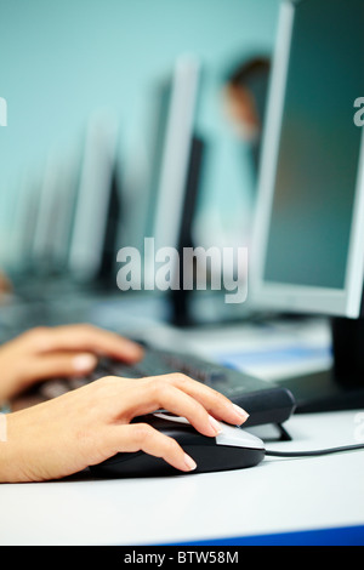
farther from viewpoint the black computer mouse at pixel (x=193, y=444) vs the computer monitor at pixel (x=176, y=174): computer monitor
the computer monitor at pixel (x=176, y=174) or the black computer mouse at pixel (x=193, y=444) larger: computer monitor
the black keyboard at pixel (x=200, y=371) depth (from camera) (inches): 26
